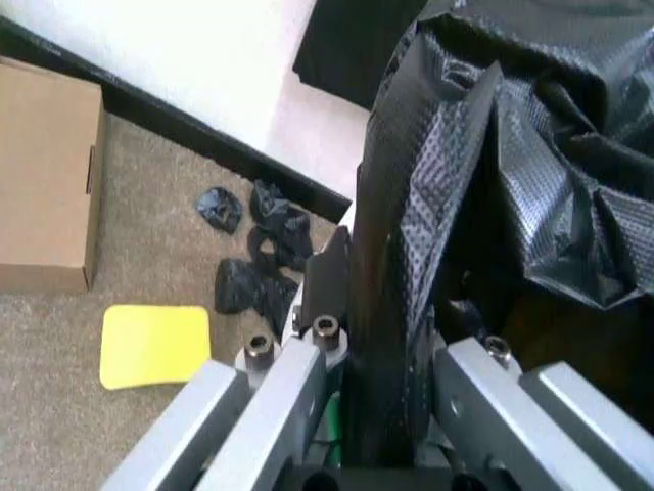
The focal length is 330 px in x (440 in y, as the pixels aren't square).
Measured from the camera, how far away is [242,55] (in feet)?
1.287

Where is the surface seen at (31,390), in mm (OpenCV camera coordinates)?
(-295, 106, 327)

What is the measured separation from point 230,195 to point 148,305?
0.175 meters

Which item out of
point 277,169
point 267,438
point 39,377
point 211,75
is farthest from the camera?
point 277,169

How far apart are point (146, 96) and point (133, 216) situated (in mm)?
124

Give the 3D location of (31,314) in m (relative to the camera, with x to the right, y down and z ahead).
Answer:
(-0.312, 0.052, 0.345)

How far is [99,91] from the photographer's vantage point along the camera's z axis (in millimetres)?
407

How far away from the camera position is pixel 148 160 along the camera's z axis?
0.467 metres

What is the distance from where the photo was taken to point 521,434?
0.198 feet

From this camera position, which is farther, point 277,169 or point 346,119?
point 277,169

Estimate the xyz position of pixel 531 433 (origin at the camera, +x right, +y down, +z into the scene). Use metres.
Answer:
(0.038, 0.025, 0.060)

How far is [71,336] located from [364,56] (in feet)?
1.258

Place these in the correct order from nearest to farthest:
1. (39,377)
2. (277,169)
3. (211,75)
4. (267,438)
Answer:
1. (267,438)
2. (39,377)
3. (211,75)
4. (277,169)

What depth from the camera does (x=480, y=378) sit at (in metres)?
0.072

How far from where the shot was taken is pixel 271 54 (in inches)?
15.31

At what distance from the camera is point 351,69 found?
1.101 feet

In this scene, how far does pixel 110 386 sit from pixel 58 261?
111 mm

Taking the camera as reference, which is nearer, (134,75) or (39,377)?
(39,377)

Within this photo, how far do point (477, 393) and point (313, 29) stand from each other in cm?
30.0

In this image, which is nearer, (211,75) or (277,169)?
(211,75)

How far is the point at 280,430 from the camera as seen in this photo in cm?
6.3

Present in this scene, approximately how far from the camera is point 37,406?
1.068ft

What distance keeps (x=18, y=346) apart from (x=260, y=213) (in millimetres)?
304
